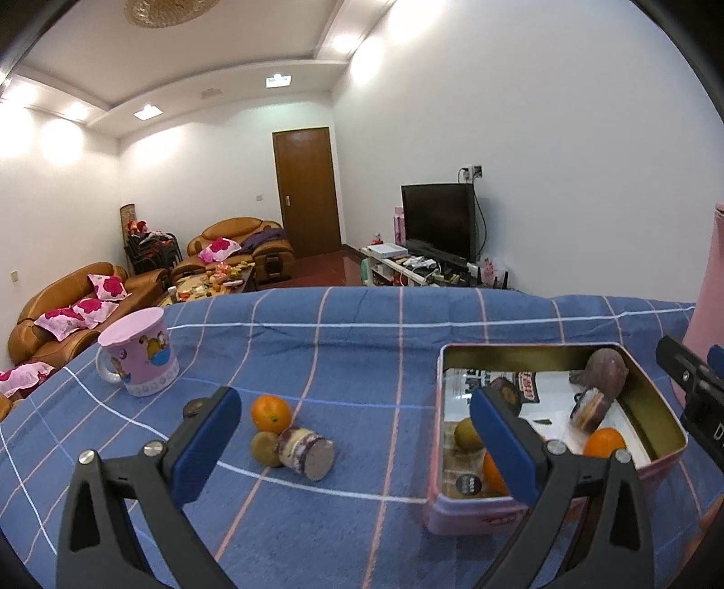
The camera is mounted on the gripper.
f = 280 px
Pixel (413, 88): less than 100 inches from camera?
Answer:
Yes
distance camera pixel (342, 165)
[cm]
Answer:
Roughly 377.5 centimeters
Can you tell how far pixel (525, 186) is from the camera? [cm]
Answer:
Roughly 108.3 centimeters
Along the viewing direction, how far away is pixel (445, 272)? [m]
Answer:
Roughly 1.497 meters
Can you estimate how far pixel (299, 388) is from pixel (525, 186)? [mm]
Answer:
Roughly 1400 millimeters
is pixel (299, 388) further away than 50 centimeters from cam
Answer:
No
